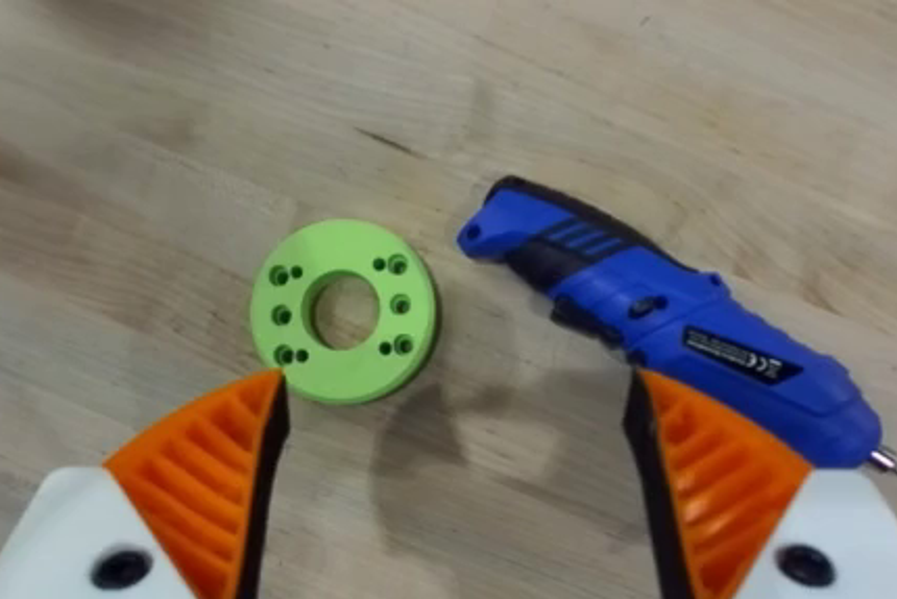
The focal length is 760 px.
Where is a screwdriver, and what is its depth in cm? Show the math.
Pixel: (676, 337)
Edges: (478, 211), (882, 434)
Size in the image = sqrt((882 - 478)**2 + (434 - 211)**2) = 461 px
Real size ~ 19.9 cm
Depth = focal length * real size / size in the image = 760 * 19.9 / 461 = 32.8 cm
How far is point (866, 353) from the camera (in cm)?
35.5
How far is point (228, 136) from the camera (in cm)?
38.2
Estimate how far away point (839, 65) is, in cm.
36.0
